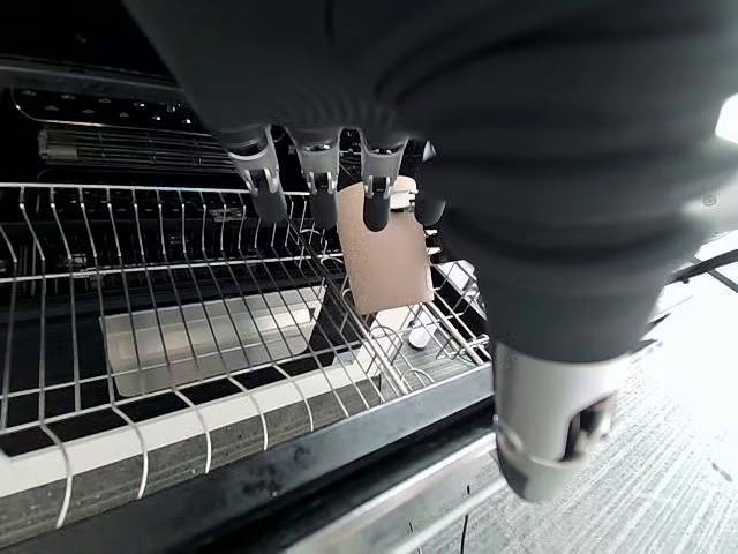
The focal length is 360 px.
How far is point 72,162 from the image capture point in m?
0.374

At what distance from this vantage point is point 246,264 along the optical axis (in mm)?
479

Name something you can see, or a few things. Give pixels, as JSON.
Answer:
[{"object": "cup", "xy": [389, 259]}]

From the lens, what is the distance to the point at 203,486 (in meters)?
0.142

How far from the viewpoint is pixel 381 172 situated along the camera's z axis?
0.490 feet

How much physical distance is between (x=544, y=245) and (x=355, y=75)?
43mm

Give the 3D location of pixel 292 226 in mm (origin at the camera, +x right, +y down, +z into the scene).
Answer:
(-115, -100, 502)

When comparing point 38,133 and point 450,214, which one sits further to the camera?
point 38,133

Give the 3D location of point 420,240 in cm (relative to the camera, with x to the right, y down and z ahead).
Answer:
(4.6, -5.7, 35.7)

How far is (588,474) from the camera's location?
888 mm

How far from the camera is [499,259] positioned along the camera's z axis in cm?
6.3

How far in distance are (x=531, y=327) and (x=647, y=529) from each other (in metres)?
1.103

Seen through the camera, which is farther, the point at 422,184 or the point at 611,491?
the point at 611,491

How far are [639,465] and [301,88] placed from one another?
4.091ft

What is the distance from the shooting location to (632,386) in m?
1.212

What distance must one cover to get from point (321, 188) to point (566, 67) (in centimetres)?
13.1

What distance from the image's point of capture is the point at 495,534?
711mm

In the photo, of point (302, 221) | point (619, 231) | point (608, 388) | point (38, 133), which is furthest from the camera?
point (302, 221)
